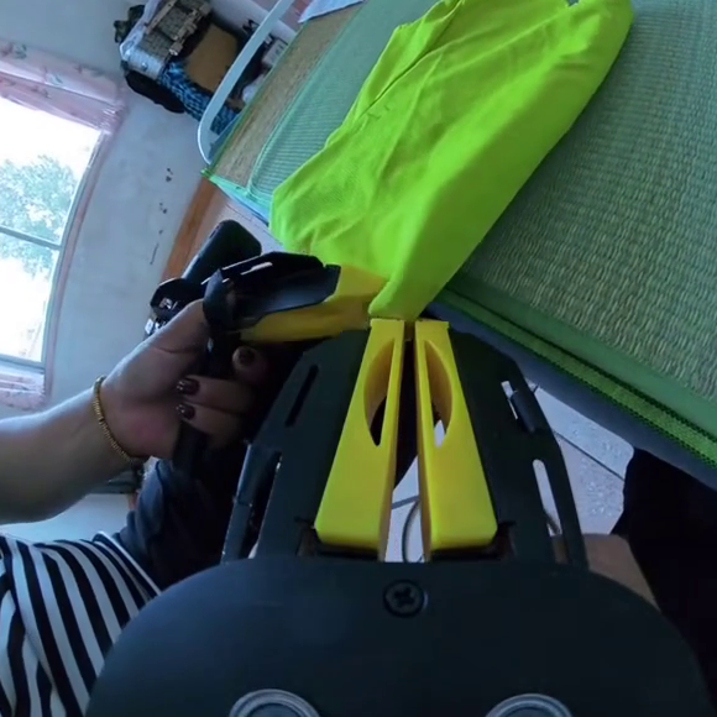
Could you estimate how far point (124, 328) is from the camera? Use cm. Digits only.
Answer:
404.8
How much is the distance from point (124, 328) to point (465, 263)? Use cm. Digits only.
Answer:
490.5
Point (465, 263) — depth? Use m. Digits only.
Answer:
0.333
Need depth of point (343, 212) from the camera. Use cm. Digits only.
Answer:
43.9
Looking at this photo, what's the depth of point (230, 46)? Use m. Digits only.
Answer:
2.305
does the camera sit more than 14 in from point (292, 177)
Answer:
Yes.
